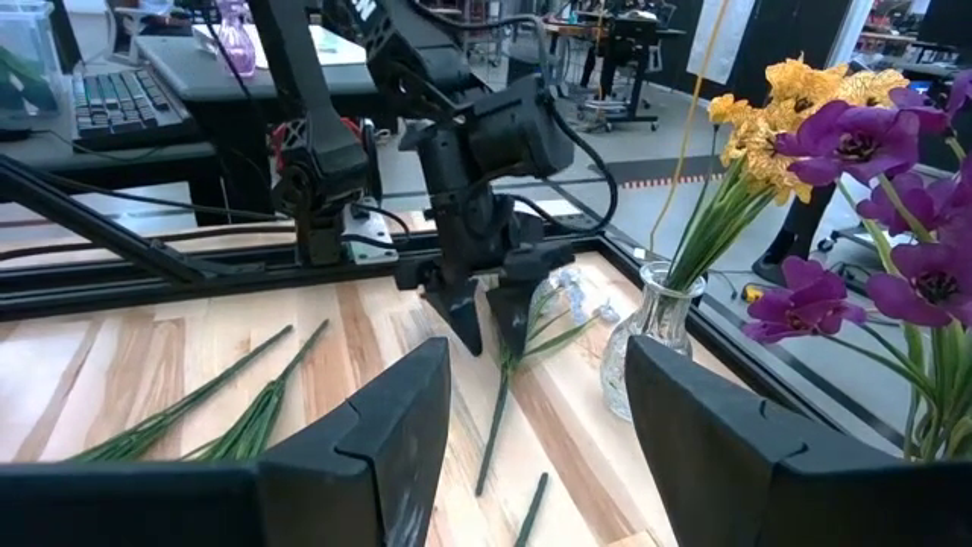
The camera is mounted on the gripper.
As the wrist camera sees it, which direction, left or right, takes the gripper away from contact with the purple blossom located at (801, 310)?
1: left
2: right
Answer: 1
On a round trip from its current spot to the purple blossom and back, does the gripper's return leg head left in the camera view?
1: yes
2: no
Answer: 1
